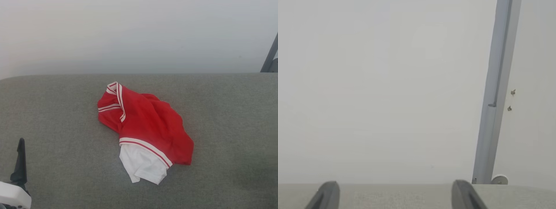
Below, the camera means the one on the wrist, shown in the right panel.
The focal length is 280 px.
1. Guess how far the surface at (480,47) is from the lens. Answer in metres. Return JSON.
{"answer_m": 0.569}
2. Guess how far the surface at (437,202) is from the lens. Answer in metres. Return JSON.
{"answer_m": 0.413}
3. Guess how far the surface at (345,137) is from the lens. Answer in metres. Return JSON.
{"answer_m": 0.598}
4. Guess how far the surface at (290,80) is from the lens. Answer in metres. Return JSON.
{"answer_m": 0.553}
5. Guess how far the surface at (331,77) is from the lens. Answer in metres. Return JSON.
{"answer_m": 0.560}
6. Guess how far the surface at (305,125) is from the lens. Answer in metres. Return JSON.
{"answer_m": 0.580}
